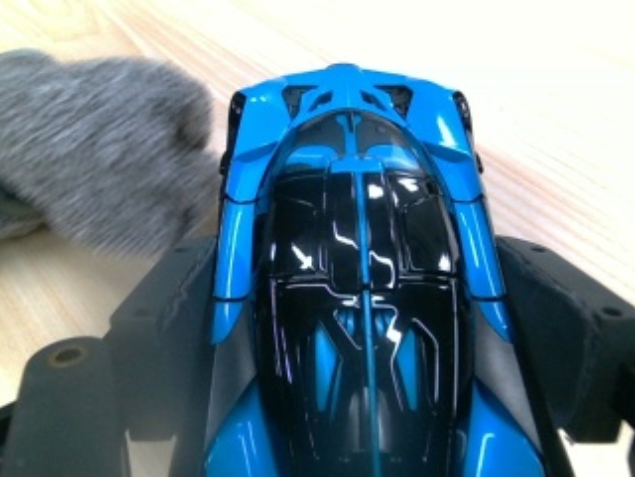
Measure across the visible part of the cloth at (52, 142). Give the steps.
Real span: about 5.4 cm
Endpoints: (50, 57), (56, 230)
Span in the image = sqrt((56 - 50)^2 + (230 - 57)^2) = 173 px
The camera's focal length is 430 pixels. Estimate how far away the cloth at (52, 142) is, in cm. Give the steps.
Depth = focal length * real span / span in the image = 430 * 5.4 / 173 = 13.4 cm
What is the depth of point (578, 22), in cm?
21.8
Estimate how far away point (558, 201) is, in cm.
17.0
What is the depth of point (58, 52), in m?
0.247
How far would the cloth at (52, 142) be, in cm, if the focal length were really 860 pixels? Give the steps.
Depth = focal length * real span / span in the image = 860 * 5.4 / 173 = 26.8 cm
